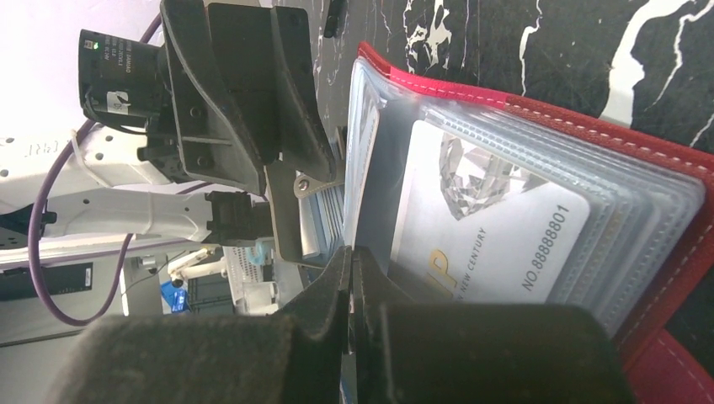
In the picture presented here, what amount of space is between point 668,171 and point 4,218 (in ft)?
1.74

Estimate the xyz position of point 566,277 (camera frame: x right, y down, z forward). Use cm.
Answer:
(4.6, 1.6, 7.9)

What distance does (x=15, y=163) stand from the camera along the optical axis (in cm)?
33.6

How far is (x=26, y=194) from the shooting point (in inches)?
14.12

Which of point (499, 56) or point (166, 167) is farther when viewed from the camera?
point (166, 167)

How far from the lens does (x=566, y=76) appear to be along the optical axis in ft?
0.35

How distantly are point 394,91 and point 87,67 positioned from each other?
239 millimetres

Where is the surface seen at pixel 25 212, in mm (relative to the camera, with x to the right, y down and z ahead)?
(-362, 7, 394)

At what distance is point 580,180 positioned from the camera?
0.07 meters

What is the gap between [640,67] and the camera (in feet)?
0.29

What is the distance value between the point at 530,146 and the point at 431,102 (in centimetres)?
3.5

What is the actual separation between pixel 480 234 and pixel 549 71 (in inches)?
2.39

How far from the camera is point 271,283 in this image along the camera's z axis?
107.9cm

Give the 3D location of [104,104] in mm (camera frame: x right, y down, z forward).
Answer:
(-184, -74, 263)

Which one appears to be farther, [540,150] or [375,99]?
[375,99]

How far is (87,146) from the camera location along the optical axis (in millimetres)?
341

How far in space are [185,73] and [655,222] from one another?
0.23 m

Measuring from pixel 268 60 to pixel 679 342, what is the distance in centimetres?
22.6

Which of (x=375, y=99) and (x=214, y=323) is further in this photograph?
(x=375, y=99)

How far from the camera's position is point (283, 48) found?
0.22m

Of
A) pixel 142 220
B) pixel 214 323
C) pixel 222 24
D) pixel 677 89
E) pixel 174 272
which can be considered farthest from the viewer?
pixel 174 272

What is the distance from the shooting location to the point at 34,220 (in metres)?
0.37

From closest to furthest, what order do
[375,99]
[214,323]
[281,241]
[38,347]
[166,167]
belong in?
[214,323]
[375,99]
[281,241]
[166,167]
[38,347]
